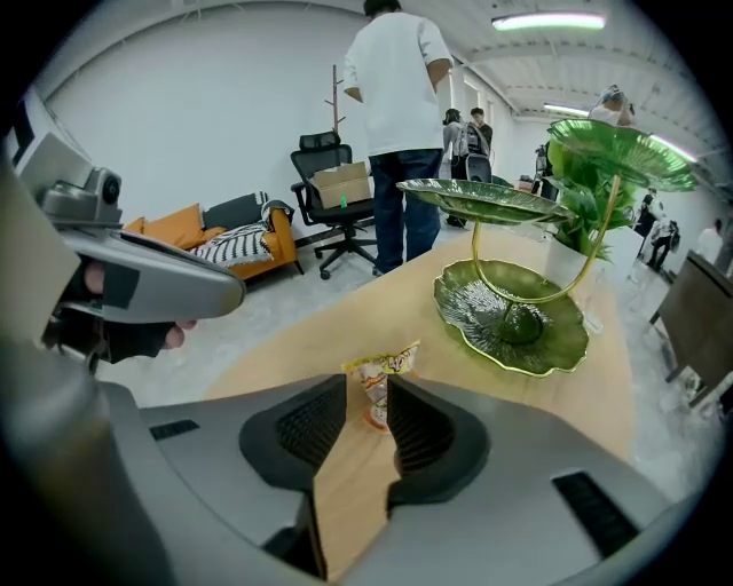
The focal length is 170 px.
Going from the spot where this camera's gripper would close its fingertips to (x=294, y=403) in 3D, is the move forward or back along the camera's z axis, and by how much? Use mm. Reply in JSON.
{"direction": "back", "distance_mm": 47}

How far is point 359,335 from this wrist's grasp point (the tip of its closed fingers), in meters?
0.13

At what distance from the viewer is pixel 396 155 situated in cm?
58.6

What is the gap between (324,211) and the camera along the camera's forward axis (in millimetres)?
1030

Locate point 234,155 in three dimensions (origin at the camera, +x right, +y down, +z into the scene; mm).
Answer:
(-1120, -1161, 1028)

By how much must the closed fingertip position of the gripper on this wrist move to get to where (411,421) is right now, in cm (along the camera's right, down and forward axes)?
(3.2, 1.7, -2.9)

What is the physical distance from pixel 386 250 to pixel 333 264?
536 millimetres

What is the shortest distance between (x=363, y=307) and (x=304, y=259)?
1392 millimetres

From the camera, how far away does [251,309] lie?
102.8cm

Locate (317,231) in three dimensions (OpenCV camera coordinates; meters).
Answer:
(-0.520, -0.646, 1.798)

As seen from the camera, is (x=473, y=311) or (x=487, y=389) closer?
(x=487, y=389)

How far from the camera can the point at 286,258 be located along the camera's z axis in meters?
1.11

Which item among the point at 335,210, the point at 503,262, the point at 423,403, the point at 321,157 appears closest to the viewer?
the point at 423,403

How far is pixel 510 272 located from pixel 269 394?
1.279ft

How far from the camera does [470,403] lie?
61 mm

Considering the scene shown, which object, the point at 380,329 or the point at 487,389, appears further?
the point at 380,329

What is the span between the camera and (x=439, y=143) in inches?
19.33

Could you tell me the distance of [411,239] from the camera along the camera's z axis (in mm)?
752

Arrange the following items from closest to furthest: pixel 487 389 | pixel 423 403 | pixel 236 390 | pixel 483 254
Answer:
pixel 423 403 → pixel 487 389 → pixel 236 390 → pixel 483 254

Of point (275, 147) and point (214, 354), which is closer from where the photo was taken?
point (214, 354)

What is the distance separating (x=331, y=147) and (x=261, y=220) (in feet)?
2.90

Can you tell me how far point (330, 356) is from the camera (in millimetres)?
214

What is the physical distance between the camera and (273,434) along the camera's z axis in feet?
0.14

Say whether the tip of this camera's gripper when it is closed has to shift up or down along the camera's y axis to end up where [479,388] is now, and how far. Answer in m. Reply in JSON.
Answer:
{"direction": "down", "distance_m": 0.056}

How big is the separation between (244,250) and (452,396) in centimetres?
120.9

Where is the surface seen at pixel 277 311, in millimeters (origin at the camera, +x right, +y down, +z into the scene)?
(-541, 131, 994)

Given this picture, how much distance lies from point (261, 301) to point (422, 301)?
44.84 inches
